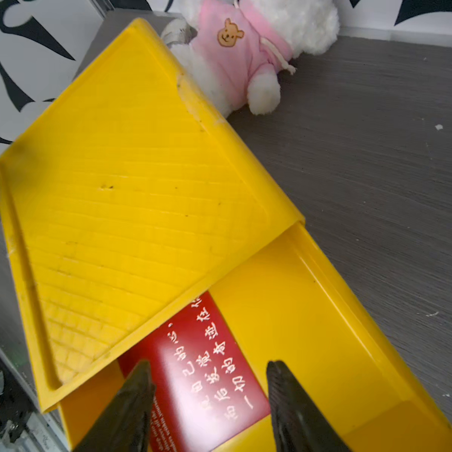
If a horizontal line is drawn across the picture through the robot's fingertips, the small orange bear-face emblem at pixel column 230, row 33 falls above it.
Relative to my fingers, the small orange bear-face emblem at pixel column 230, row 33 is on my right.
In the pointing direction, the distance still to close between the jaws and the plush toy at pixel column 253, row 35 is 34.8 centimetres.
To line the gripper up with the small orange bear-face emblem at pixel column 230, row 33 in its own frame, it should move 1.6 centimetres to the right and 15.6 centimetres up.
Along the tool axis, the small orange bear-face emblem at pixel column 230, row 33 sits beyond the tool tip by 35.8 centimetres.
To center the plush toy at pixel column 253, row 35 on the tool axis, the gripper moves 4.6 centimetres to the right and 15.2 centimetres up.
